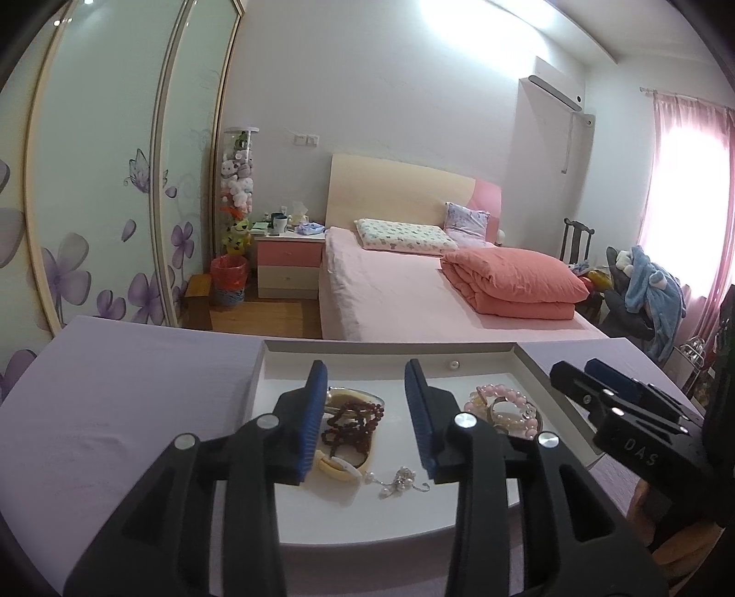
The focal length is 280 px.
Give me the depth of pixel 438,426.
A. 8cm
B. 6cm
A.
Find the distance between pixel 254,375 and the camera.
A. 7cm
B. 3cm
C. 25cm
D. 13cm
C.
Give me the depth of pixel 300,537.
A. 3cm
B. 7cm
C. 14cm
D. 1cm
C.
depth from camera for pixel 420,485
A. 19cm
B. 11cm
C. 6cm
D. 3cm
A.
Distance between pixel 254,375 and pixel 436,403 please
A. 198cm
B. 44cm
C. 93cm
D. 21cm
D.
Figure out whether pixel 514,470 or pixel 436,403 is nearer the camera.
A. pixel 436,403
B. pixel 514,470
B.
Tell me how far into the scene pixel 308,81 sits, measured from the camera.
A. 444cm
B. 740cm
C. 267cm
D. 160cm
D.
